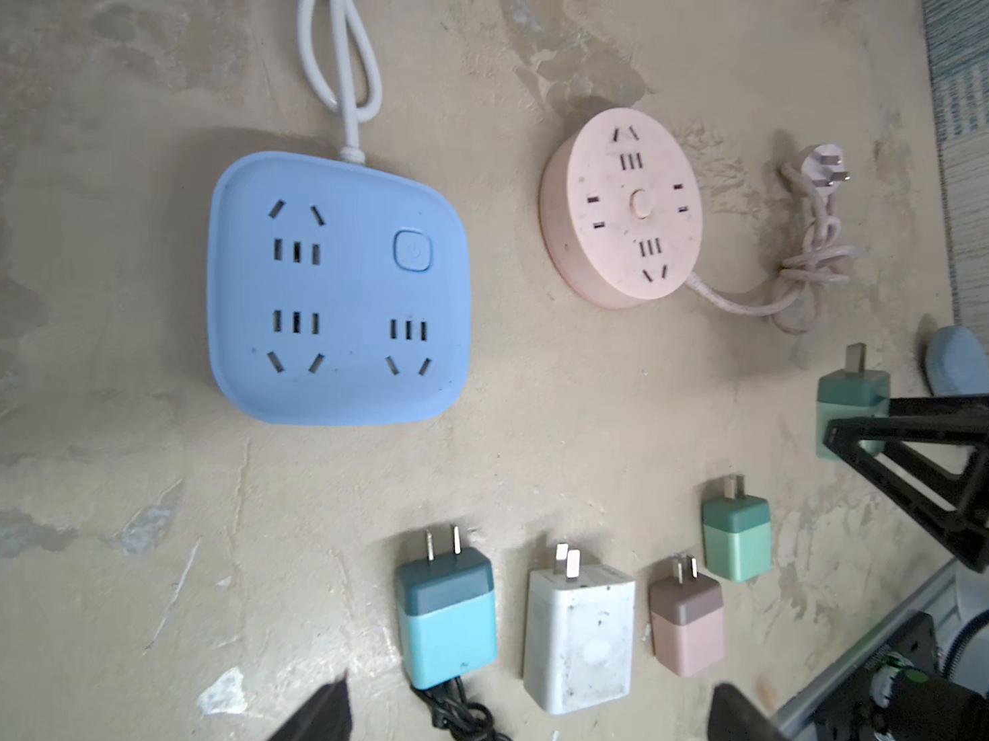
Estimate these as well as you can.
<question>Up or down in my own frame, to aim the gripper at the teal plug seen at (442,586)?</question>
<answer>For pointing at the teal plug seen at (442,586), the required vertical shift in gripper coordinates is down.</answer>
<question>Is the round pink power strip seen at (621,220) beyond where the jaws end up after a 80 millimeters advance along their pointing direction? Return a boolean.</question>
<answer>true</answer>
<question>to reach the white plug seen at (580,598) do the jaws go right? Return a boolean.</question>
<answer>true</answer>
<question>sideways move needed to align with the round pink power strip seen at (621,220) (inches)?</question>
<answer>Close to 1.9 inches to the right.</answer>
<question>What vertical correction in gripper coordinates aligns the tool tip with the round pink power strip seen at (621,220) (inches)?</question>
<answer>It's 2.2 inches up.</answer>
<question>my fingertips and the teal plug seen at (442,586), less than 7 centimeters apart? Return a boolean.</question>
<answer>false</answer>
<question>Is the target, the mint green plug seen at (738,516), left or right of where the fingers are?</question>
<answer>Going by the photo, right.</answer>
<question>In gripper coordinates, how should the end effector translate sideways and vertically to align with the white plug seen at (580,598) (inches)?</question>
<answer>Aligning the claw with the white plug seen at (580,598) in the end effector's frame takes 0.9 inches to the right and 4.1 inches down.</answer>
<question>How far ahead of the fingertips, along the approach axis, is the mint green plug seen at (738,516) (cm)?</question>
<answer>The mint green plug seen at (738,516): 17.0 centimeters.</answer>
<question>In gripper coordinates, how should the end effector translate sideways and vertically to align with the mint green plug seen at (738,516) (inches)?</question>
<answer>You'd move 5.3 inches to the right and 4.6 inches down.</answer>
